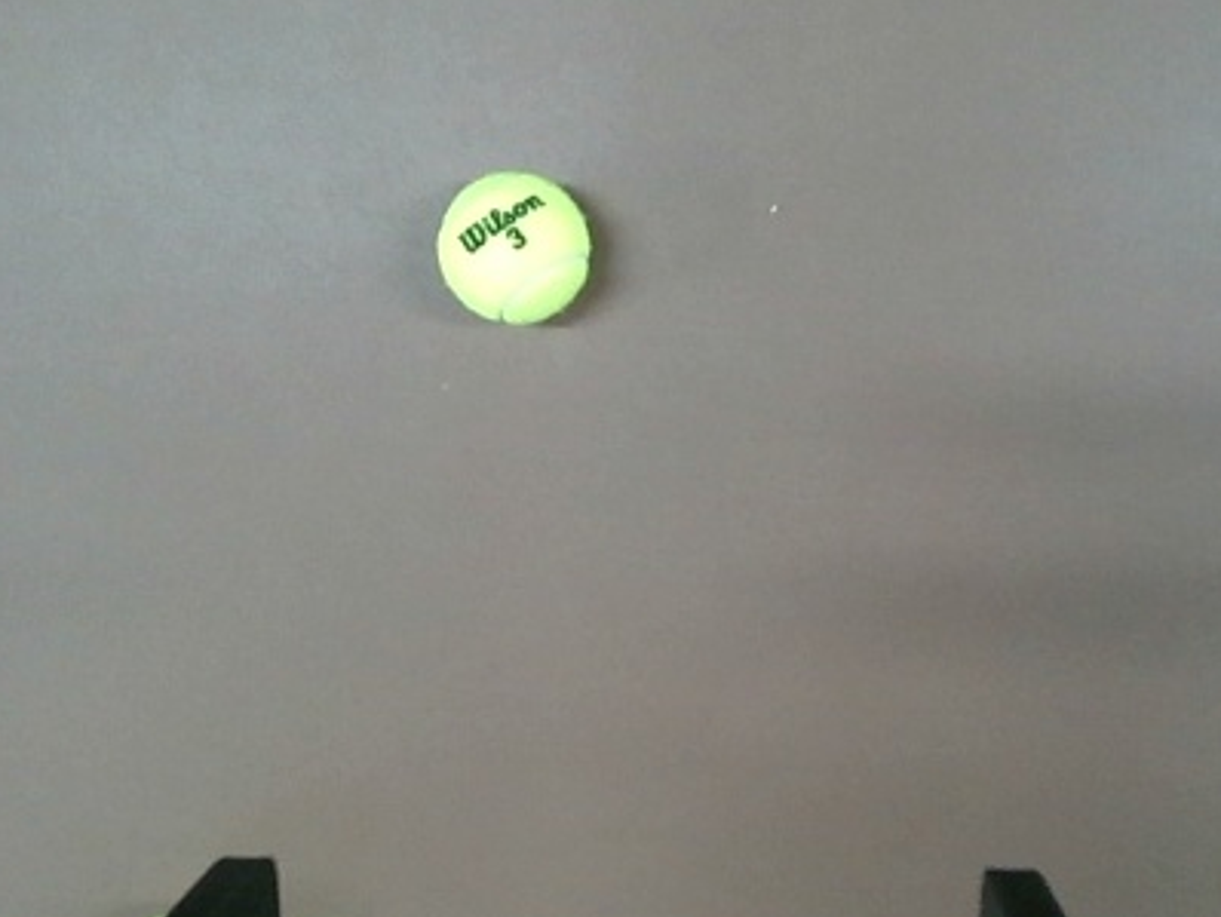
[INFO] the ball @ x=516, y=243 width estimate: 6.7 cm
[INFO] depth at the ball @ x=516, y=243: 52.5 cm
